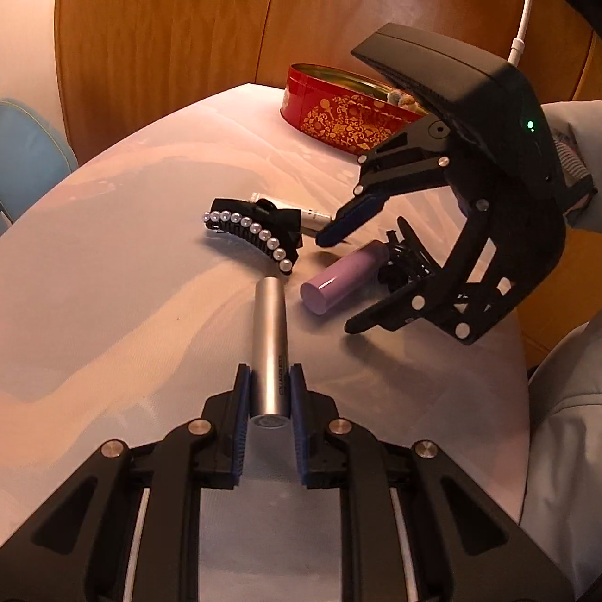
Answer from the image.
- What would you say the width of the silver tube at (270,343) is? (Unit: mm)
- About 16 mm
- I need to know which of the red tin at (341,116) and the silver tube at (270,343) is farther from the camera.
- The red tin
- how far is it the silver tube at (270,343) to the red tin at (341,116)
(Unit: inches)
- About 12.1 in
